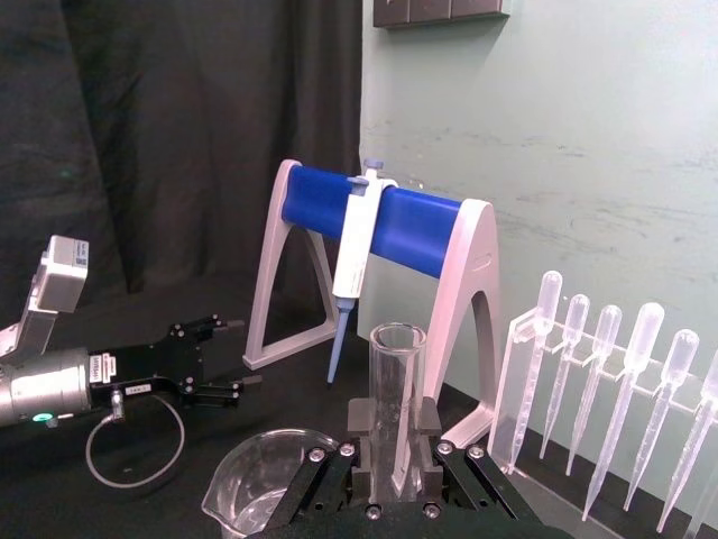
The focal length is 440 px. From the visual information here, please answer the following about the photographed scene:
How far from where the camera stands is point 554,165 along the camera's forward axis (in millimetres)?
713

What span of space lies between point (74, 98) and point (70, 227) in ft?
0.654

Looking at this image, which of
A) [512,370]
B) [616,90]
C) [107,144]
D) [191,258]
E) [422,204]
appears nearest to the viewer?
[512,370]

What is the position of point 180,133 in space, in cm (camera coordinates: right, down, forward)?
(-31.7, -24.4, 78.1)

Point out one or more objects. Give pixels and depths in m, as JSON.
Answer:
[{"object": "test tube", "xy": [398, 383], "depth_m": 0.136}]

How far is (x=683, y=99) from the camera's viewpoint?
0.576m

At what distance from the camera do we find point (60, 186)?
0.679 meters

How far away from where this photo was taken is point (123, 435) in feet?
1.602

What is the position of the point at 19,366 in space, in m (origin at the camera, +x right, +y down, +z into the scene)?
(-0.282, 0.080, 0.364)

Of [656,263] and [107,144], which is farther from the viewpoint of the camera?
[107,144]

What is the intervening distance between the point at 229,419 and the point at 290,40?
0.676 m

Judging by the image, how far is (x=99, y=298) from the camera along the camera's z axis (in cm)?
77.8

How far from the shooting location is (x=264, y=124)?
852 millimetres

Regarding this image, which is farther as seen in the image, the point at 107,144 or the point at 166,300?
the point at 166,300

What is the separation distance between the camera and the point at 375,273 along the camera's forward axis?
3.541 feet

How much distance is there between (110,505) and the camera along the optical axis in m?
0.409

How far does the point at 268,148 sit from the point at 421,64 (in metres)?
0.334

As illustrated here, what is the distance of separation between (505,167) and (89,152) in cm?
68.8
